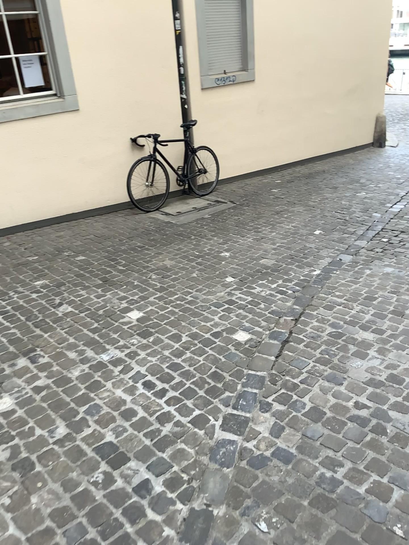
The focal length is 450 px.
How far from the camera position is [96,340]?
2.88m

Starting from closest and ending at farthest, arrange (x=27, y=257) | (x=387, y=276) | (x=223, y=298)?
(x=223, y=298) → (x=387, y=276) → (x=27, y=257)

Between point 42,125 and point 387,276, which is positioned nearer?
point 387,276

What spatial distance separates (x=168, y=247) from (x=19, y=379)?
2217 mm

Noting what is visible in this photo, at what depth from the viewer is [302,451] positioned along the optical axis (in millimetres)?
1970

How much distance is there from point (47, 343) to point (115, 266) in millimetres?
1265

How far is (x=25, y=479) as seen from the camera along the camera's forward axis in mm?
1893

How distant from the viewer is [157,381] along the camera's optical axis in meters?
2.48

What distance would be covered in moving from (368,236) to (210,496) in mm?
3477

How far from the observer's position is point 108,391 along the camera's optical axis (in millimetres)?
2406

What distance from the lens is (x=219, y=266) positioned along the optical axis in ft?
13.1

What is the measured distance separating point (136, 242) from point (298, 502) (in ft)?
10.7

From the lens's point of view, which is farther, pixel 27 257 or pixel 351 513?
pixel 27 257

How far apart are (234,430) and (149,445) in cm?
40

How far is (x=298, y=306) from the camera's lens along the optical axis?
3.25 m

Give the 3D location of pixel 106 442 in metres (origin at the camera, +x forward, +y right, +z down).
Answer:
(2.07, -0.44, 0.80)

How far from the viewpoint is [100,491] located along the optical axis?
183 cm

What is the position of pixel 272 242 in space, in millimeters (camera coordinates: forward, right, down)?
(4535, 691, -238)

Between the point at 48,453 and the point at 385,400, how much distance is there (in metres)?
1.60

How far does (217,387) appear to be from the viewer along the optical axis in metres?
2.42

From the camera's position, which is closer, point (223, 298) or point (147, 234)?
point (223, 298)

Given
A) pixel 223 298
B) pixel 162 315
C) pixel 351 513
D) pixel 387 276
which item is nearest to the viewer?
pixel 351 513

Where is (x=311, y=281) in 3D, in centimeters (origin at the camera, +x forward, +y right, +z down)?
(366, 87, 12)
